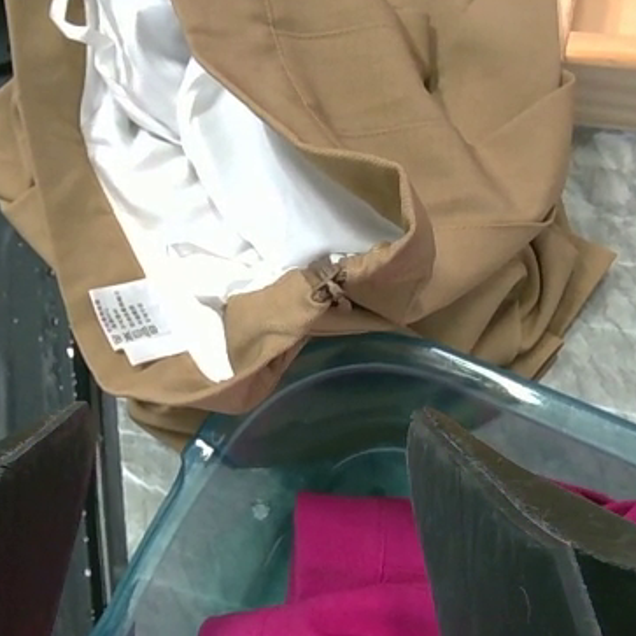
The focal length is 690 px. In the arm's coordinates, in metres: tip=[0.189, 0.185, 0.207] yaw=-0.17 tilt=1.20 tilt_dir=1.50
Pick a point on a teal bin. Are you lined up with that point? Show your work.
Teal bin: at (328, 433)
Spot straight below the gripper: (352, 494)
Error right in the picture ≈ -0.009 m
Error up in the picture ≈ 0.026 m
Picture right, in the arm's axes = (cos(yaw), sin(yaw)) = (cos(-0.17), sin(-0.17)) = (0.986, -0.169)
Picture up, in the arm's axes = (-sin(yaw), cos(yaw)) = (0.169, 0.986)
Move = error right × picture right + error up × picture up = -0.009 × (0.986, -0.169) + 0.026 × (0.169, 0.986) = (-0.004, 0.027) m
Goal = tip + move = (0.189, 0.185) + (-0.004, 0.027) = (0.185, 0.212) m
Distance to move = √((-0.004)² + 0.027²) = 0.027 m
Lined up (within 0.02 m)? 0.027 ≥ 0.02, so no
